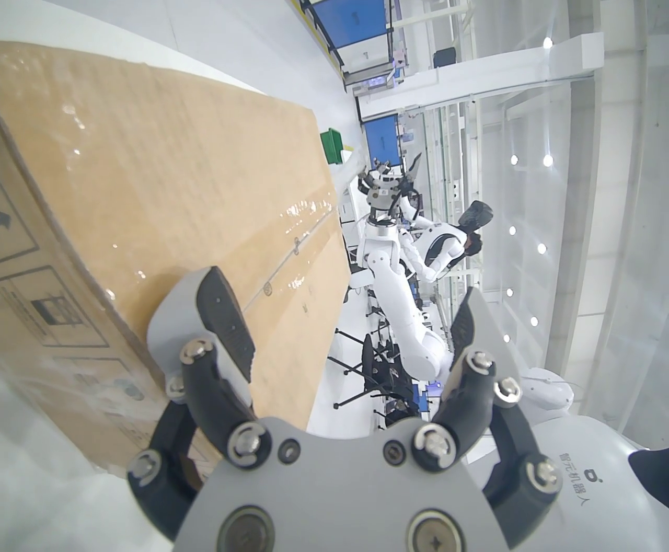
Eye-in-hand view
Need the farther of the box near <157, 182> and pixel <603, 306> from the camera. Pixel <603, 306>
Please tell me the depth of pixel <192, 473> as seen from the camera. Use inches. 2.7 in
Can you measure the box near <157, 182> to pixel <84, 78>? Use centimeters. 3.7 cm
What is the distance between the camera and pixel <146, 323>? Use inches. 3.4 in
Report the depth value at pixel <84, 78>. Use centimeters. 7.2 cm
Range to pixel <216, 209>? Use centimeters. 12.6 cm
